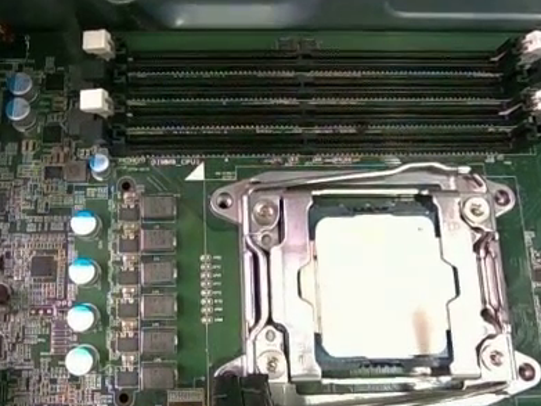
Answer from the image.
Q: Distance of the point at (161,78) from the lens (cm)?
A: 18.6
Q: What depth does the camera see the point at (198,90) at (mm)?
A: 186
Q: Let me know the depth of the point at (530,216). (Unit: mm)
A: 198
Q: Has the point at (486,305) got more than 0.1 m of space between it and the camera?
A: Yep
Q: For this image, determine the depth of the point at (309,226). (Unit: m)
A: 0.181
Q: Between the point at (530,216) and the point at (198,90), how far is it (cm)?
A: 12.2
